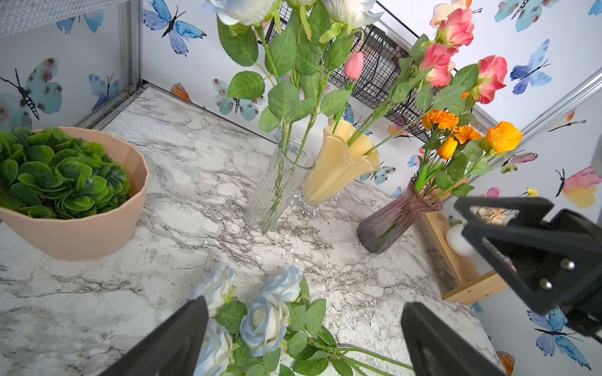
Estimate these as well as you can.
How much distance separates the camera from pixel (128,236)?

31.5 cm

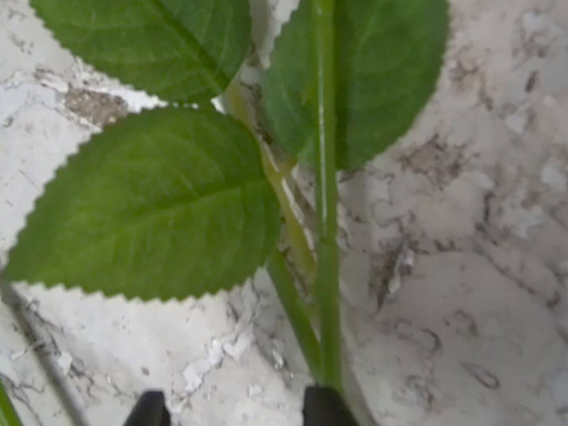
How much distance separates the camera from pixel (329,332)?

11.9 cm

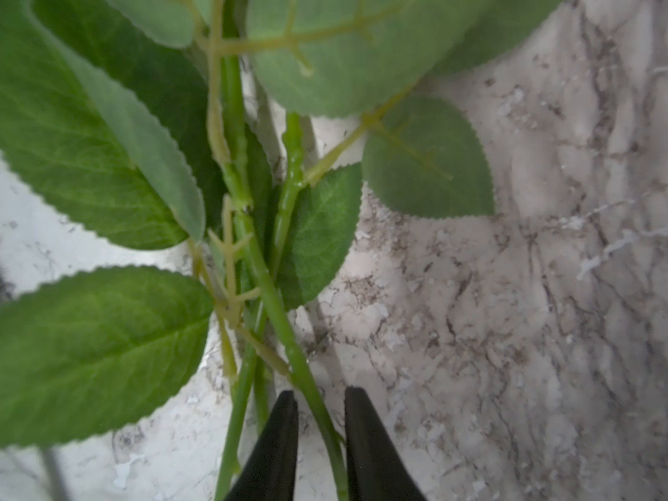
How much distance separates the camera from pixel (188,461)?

9.9 cm

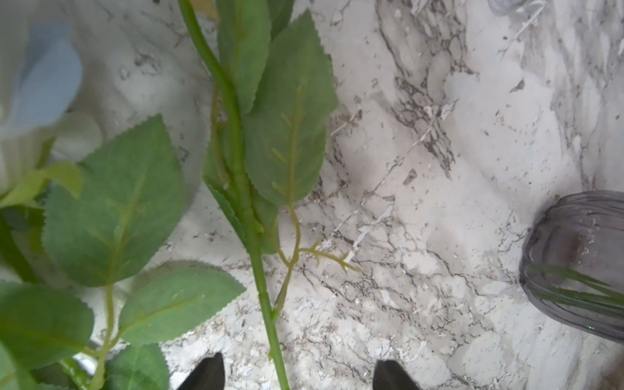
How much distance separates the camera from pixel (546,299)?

21.0 cm

